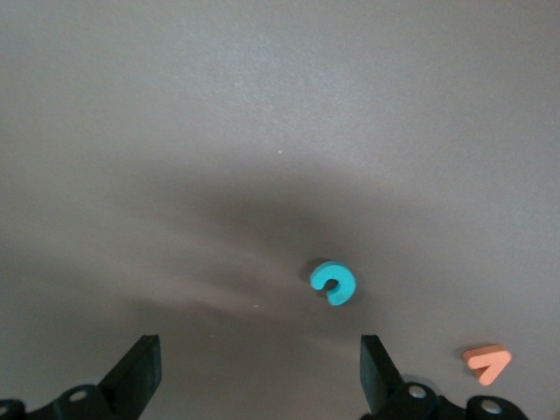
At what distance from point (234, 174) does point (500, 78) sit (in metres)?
0.153

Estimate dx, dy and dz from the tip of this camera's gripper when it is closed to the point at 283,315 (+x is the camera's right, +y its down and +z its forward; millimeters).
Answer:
(11, 0, 42)

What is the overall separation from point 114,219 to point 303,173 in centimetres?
11.2

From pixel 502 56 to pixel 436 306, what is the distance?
0.474ft

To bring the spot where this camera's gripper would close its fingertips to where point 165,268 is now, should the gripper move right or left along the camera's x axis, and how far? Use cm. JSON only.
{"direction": "left", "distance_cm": 5.9}

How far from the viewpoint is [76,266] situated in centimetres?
20.0

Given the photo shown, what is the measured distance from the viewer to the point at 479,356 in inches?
8.09

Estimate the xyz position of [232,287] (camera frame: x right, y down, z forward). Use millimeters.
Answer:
(-30, 44, 203)

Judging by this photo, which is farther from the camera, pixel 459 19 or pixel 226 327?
pixel 226 327

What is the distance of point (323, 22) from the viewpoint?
0.174 m

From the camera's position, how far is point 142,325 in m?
0.208

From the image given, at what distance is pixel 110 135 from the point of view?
18.6 cm

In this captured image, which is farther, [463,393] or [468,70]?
[463,393]

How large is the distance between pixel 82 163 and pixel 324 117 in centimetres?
13.7

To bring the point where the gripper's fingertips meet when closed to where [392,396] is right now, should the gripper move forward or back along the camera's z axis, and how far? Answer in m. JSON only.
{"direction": "back", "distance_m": 0.060}

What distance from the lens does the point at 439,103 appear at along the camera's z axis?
18.2 cm

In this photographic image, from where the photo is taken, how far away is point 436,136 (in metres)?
0.186

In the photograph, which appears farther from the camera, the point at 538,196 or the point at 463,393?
the point at 463,393

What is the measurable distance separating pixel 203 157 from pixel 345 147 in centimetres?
7.9

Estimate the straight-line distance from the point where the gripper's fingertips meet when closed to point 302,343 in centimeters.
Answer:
5.5

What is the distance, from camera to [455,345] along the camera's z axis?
0.692ft

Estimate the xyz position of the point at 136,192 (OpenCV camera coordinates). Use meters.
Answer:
(-0.083, -0.012, 0.192)

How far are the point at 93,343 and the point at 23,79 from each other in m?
0.157

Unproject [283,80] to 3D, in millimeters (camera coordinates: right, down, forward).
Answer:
(0, -71, 180)

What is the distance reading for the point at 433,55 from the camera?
0.177 meters
